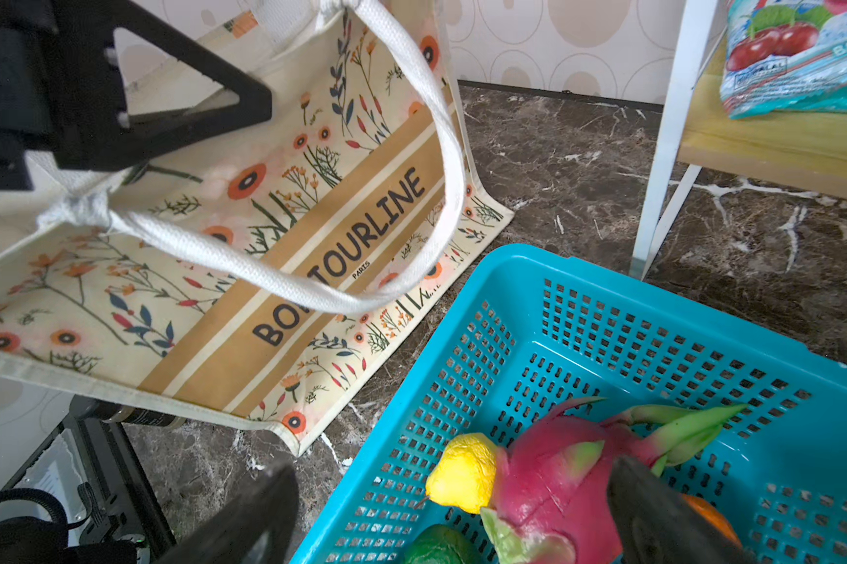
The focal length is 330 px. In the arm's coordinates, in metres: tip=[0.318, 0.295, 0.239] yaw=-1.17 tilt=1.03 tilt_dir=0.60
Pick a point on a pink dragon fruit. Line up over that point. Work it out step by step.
Pink dragon fruit: pixel (559, 492)
Where the gripper would land: (519, 487)
Error right in the image ≈ 0.024 m
Error up in the image ≈ -0.003 m
Image right, in the arm's axes = (cos(yaw), sin(yaw)) = (cos(-1.17), sin(-1.17)) = (0.390, -0.921)
Image up, in the arm's axes = (-sin(yaw), cos(yaw)) = (0.921, 0.390)
Move = error right * image right + error up * image up = 0.024 * (0.390, -0.921) + (-0.003) * (0.921, 0.390) = (0.007, -0.023) m
Target = tip + move = (0.318, 0.295) + (0.007, -0.023) = (0.325, 0.272) m
Length of the move = sqrt(0.007^2 + (-0.023)^2) = 0.024 m
Lined up already (within 0.02 m)? 0.024 >= 0.02, so no
